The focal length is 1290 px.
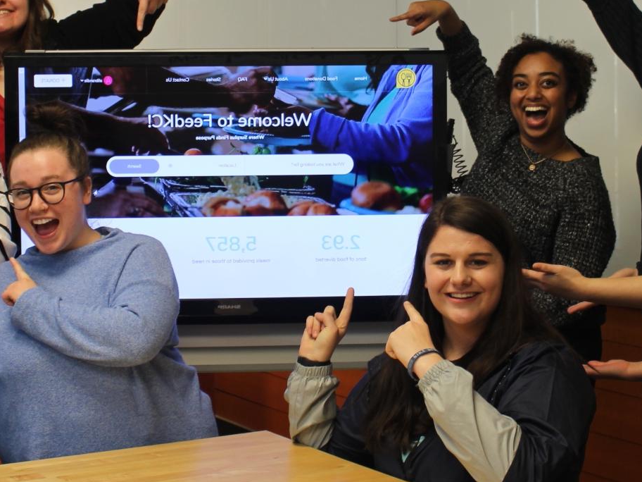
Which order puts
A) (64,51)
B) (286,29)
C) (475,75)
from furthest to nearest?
1. (286,29)
2. (475,75)
3. (64,51)

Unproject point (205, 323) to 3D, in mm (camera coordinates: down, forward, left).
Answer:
(199, 3161, 281)

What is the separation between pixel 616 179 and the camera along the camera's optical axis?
13.0 feet

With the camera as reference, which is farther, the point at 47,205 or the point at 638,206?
the point at 638,206

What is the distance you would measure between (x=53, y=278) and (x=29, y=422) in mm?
302

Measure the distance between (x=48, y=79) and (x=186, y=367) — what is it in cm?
79

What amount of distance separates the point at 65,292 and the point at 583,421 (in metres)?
1.09

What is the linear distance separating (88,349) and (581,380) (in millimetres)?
950

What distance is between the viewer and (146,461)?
2465mm

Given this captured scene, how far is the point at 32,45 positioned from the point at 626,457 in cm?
216

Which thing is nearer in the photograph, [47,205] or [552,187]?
[47,205]

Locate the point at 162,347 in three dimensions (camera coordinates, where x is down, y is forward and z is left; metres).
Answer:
(0.22, 2.67, 0.33)

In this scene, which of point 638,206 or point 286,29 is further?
point 286,29

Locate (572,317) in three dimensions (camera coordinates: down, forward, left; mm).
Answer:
(191, 3271, -633)

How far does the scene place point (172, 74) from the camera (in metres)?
3.08

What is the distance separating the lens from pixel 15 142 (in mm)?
3103

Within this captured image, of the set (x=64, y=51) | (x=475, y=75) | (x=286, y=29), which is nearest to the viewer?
(x=64, y=51)

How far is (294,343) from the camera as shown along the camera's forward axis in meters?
3.18

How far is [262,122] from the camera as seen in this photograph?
3.09 m

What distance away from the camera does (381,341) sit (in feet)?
10.5

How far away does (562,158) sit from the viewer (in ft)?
10.9

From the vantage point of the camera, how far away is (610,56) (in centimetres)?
390

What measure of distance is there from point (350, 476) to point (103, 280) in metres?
0.70
